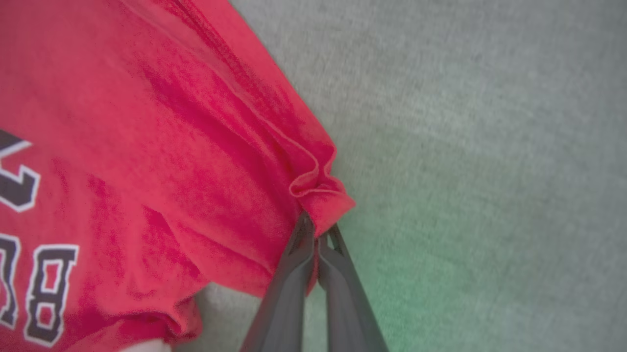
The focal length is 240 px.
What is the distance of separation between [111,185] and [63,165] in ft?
0.084

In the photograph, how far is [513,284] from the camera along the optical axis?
108mm

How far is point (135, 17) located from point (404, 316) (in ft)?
0.610

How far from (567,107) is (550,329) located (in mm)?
103

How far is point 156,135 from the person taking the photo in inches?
4.32

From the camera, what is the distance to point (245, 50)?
4.15 inches

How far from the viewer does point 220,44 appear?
0.349 ft

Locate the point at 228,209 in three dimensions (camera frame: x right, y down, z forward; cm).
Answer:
(-3.6, 1.4, 10.1)

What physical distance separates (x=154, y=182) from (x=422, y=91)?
127 millimetres

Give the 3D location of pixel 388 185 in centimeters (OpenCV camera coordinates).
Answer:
(3.3, 0.4, 10.8)

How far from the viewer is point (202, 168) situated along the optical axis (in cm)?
10.8

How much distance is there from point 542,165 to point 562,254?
0.139 feet

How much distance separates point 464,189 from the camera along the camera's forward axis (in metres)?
0.107

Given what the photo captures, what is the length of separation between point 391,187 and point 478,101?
54mm

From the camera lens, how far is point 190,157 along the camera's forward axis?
4.28 inches

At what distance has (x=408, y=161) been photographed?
0.353ft

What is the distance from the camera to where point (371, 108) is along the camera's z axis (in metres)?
0.108

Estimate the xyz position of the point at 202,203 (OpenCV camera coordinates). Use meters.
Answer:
(-0.048, 0.012, 0.103)
